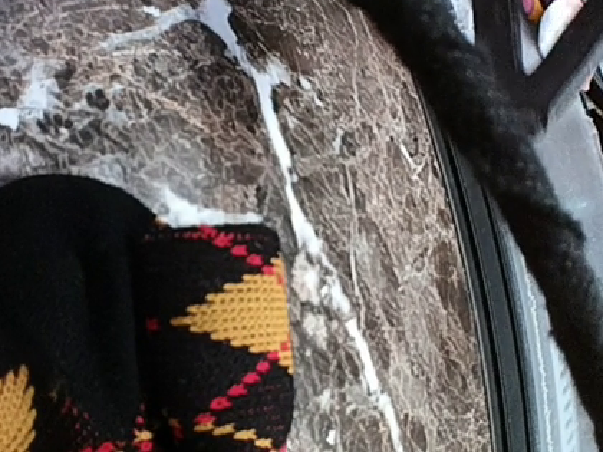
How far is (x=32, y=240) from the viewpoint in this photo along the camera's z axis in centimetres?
7.6

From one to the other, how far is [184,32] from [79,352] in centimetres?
9.3

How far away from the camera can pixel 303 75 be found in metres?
0.16

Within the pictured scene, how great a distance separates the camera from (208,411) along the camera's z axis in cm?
8.1

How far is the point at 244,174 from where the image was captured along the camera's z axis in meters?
0.13

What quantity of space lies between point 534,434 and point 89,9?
0.27 m

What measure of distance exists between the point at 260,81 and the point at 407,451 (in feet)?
0.42

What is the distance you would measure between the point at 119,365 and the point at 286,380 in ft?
0.10

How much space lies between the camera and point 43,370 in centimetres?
6.9

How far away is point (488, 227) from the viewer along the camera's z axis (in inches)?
9.28

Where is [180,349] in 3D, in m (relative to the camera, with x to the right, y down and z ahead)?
(-0.021, 0.022, 0.083)

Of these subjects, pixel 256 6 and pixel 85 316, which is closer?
pixel 85 316

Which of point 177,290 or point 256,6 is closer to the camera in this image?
point 177,290

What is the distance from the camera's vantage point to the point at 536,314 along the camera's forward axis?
0.25 m

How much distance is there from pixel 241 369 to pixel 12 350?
0.130 feet

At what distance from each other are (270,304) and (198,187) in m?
0.04

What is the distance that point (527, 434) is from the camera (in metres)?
0.23

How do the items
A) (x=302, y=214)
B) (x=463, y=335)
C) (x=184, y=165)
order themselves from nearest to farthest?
(x=184, y=165), (x=302, y=214), (x=463, y=335)

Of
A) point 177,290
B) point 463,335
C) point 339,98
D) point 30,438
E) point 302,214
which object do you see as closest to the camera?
point 30,438

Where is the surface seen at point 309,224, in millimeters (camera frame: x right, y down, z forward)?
(2, 0, 144)

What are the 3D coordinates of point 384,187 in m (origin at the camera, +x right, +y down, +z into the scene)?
(0.030, -0.014, 0.177)

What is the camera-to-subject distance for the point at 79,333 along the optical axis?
0.260ft

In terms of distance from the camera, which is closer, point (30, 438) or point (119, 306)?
point (30, 438)
